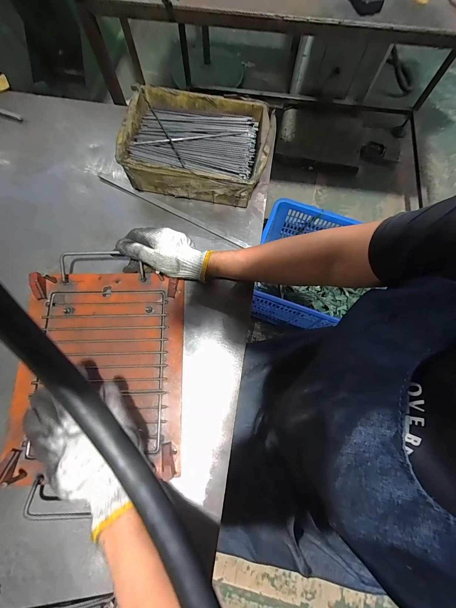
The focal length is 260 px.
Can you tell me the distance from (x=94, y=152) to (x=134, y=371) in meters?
0.45

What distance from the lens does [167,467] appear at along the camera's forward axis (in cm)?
35.0

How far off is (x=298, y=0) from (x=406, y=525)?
846 millimetres

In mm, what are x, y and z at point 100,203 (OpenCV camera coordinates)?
(-241, -190, 492)

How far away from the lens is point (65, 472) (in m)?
0.29

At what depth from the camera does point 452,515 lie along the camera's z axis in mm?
158

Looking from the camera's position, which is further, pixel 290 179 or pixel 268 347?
pixel 290 179

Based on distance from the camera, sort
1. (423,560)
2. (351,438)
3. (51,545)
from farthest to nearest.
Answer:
1. (51,545)
2. (351,438)
3. (423,560)

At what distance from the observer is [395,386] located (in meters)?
0.22

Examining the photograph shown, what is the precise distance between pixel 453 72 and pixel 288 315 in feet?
5.81

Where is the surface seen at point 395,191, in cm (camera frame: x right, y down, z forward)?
(89.3, -59.8, 138.7)

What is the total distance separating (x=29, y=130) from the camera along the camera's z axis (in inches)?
21.15

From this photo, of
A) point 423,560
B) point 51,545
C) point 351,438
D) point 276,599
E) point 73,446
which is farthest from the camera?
point 276,599

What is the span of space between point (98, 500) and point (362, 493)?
0.27 metres

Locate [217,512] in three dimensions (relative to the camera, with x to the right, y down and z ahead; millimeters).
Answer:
(-15, 300, 373)

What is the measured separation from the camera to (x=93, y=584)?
33.3cm

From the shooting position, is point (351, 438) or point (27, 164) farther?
point (27, 164)

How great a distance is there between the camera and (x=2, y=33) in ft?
4.36

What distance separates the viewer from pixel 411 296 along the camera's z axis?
0.770 ft

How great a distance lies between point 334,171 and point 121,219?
123.8cm

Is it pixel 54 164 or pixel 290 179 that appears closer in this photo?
pixel 54 164

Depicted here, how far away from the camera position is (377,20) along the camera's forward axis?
0.49 metres

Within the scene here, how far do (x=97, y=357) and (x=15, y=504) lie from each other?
0.21 meters
